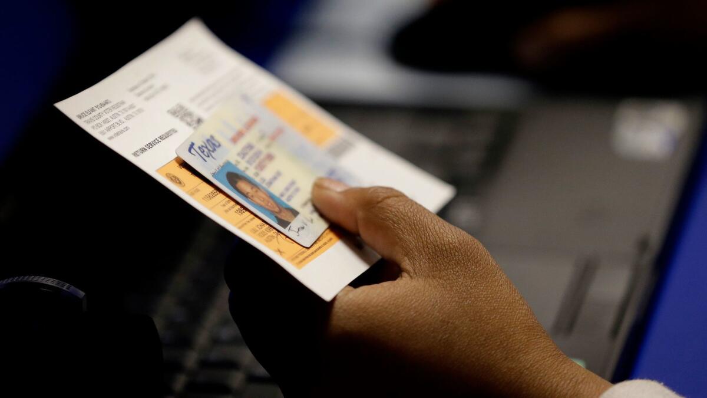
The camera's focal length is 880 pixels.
Could you tell me how far apart the voter registration card at [243, 151] and the texas driver license at [262, 165] really are in millimeters? No need to be exact. 8
